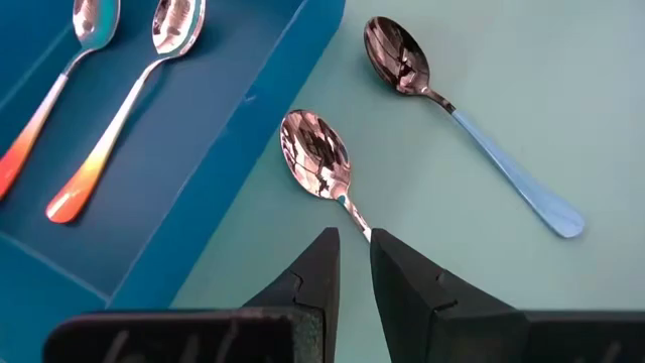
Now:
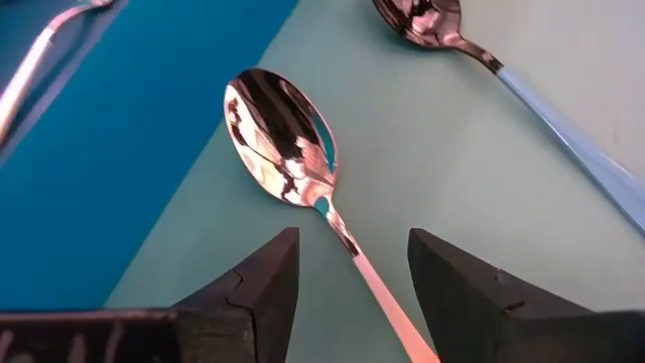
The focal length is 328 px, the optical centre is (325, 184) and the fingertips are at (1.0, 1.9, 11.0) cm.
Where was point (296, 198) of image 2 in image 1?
[327, 194]
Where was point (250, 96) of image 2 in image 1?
[298, 127]
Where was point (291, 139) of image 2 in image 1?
[324, 157]
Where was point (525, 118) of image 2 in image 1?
[469, 143]
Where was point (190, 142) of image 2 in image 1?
[254, 156]
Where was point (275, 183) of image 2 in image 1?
[314, 185]
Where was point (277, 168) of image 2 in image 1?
[316, 176]
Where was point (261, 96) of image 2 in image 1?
[305, 127]
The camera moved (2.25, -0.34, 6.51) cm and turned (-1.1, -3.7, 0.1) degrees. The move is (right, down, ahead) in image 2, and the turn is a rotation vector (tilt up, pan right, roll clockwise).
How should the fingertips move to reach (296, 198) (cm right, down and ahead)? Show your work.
Match in image 1: (327, 194)
Lens distortion: small
With the camera's turn undone = (327, 194) rotated by (1.1, 3.7, -0.1) degrees = (348, 188)
Disparity in x = 348 - 296 = 52 px
Pixels from centre = 348 - 325 = 23 px
Depth = (focal length * move right - pixels from centre * move ahead) / disparity = (328 * 2.25 - 23 * 6.51) / 52 = (738 - 149.73) / 52 = 588.27 / 52 = 11.3 cm
Right of the camera = (x - centre x) * depth / focal length = (296 - 325) * 11.3 / 328 = -1.0 cm
Down from the camera = (y - centre y) * depth / focal length = (198 - 184) * 11.3 / 328 = 0.5 cm
From the fingertips = (right, down, depth) - fingertips = (-1.0, 0.5, 11.3) - (1.0, 1.9, 11.0) = (-2.0, -1.4, 0.3) cm
Between the fingers? maybe
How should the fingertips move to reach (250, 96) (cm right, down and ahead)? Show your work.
Match in image 1: (298, 127)
Lens distortion: small
With the camera's turn undone = (298, 127) rotated by (1.1, 3.7, -0.1) degrees = (319, 121)
Disparity in x = 319 - 250 = 69 px
Pixels from centre = 319 - 325 = -6 px
Depth = (focal length * move right - pixels from centre * move ahead) / disparity = (328 * 2.25 - (-6) * 6.51) / 69 = (738 - (-39.06)) / 69 = 777.06 / 69 = 11.3 cm
Right of the camera = (x - centre x) * depth / focal length = (250 - 325) * 11.3 / 328 = -2.6 cm
Down from the camera = (y - centre y) * depth / focal length = (96 - 184) * 11.3 / 328 = -3.0 cm
From the fingertips = (right, down, depth) - fingertips = (-2.6, -3.0, 11.3) - (1.0, 1.9, 11.0) = (-3.6, -4.9, 0.3) cm
Between the fingers? no
